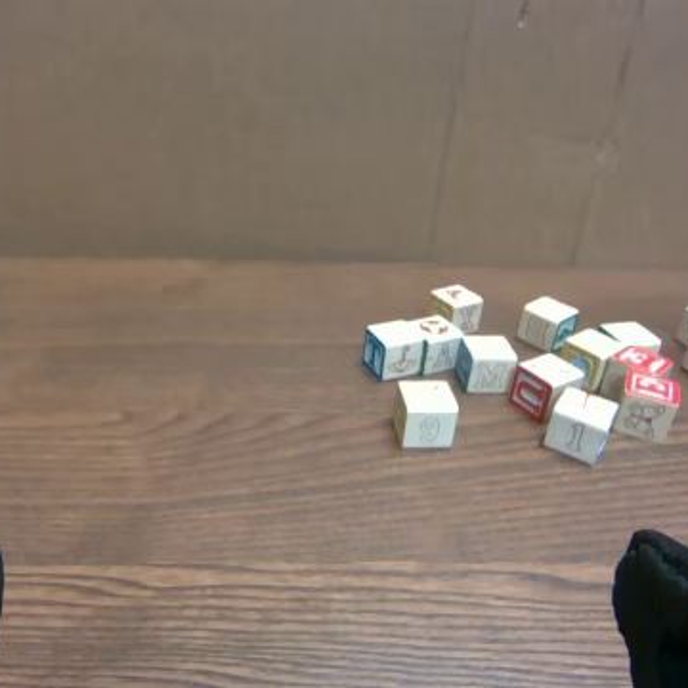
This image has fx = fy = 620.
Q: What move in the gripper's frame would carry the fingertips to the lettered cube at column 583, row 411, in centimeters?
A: right: 17.2 centimeters; down: 12.0 centimeters; forward: 23.5 centimeters
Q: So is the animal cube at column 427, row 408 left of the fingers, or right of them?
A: right
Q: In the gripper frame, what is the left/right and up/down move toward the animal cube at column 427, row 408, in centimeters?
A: right: 8.1 centimeters; down: 11.9 centimeters
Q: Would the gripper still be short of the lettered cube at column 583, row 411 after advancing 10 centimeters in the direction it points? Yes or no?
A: yes
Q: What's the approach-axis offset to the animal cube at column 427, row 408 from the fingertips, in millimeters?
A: 237 millimeters
